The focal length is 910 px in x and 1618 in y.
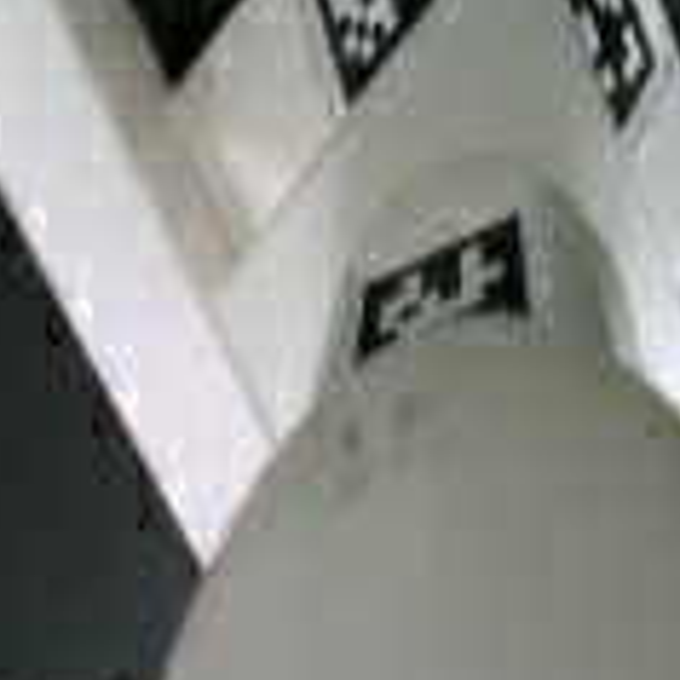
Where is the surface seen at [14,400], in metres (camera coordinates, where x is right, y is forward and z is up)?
(-0.071, 0.208, -0.007)

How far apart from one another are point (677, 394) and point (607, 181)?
0.85 inches

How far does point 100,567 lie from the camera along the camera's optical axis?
216 mm

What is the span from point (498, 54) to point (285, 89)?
62mm

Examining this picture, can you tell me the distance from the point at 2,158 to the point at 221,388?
1.71 inches

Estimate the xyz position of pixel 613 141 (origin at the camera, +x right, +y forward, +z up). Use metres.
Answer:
(0.039, 0.125, 0.016)

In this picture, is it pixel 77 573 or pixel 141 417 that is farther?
pixel 77 573

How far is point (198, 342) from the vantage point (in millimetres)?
167

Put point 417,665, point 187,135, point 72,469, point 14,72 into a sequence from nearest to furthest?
point 417,665 < point 14,72 < point 187,135 < point 72,469

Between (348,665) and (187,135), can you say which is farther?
(187,135)

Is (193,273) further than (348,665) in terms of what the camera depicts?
Yes

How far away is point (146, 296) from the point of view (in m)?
0.17

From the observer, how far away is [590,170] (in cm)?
12.6

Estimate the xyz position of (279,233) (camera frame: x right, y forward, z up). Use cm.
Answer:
(-0.9, 13.3, 0.9)

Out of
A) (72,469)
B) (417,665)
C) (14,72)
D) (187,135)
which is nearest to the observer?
(417,665)

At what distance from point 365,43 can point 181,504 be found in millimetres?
59

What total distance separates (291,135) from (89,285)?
1.58 inches

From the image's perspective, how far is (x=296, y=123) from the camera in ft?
0.58

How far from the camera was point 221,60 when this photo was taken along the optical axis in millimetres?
181

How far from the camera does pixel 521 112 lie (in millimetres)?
125

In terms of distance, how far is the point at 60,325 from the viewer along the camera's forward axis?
20.4 cm

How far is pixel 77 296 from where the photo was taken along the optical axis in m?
0.17

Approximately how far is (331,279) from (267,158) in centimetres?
5.1
